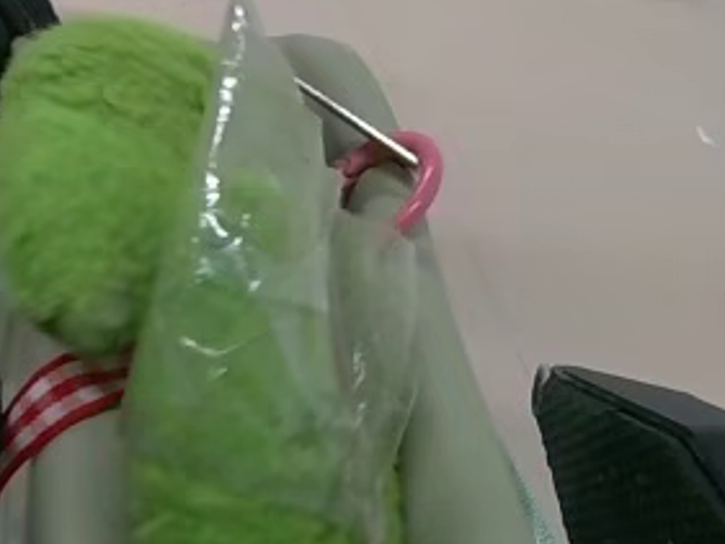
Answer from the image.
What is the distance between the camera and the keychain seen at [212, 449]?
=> 3 in
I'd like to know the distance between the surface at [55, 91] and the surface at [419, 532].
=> 2 in
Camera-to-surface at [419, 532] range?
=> 4 in
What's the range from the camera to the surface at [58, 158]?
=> 4 in
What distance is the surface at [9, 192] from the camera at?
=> 4 in
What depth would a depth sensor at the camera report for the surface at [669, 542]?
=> 3 in
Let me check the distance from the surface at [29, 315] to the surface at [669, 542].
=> 2 in
